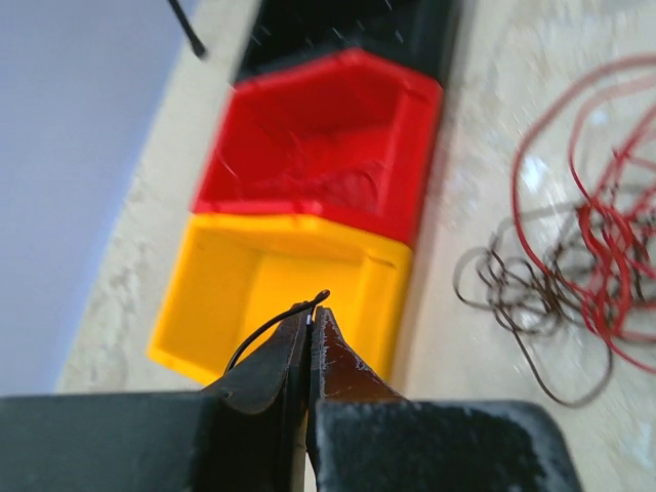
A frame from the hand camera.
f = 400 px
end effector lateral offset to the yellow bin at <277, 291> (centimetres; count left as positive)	4.1
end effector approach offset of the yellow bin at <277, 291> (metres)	0.127
